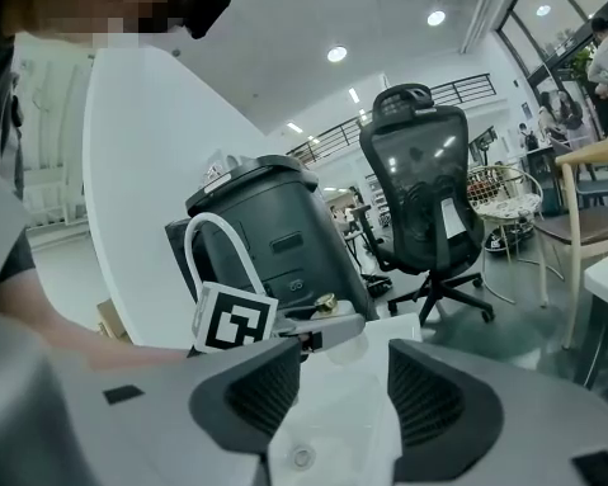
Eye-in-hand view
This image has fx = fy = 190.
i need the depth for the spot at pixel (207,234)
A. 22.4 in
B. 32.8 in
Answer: B.
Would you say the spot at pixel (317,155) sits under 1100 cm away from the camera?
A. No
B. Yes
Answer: B.
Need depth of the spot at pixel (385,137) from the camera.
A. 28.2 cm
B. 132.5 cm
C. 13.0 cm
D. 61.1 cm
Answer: D.
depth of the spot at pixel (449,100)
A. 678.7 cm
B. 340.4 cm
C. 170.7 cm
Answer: B.
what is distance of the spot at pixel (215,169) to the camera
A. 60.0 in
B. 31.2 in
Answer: B.
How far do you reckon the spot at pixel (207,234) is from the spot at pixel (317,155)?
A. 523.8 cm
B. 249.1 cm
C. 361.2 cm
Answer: A.
